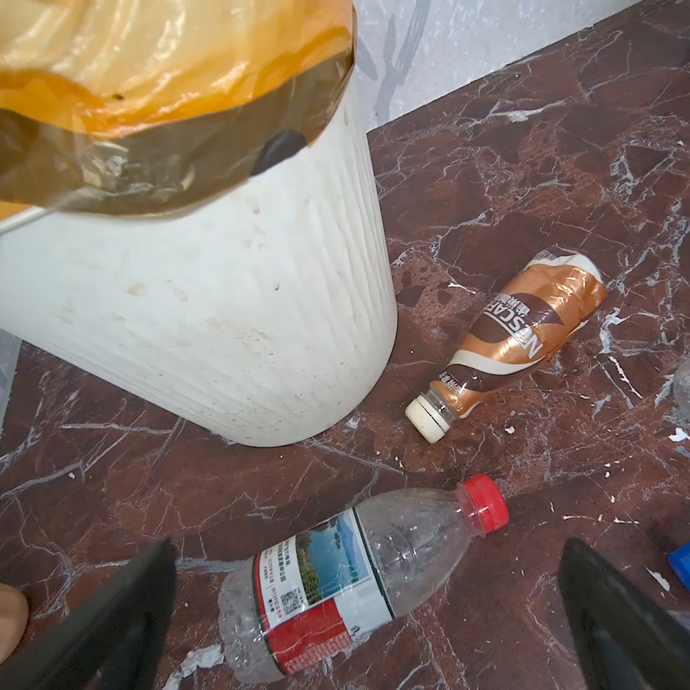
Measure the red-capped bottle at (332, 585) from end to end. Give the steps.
Actual size ~ 17.3 cm
Edge pixels: (222, 640), (504, 501)
Apparent size = sqrt((504 - 222)**2 + (640 - 501)**2) = 314 px
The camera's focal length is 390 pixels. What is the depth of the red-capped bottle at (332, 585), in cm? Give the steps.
Depth = focal length * actual size / apparent size = 390 * 17.3 / 314 = 21.5 cm
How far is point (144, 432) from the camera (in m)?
0.37
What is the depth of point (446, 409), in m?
0.28
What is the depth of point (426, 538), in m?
0.22
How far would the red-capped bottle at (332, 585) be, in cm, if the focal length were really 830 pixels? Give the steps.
Depth = focal length * actual size / apparent size = 830 * 17.3 / 314 = 45.7 cm
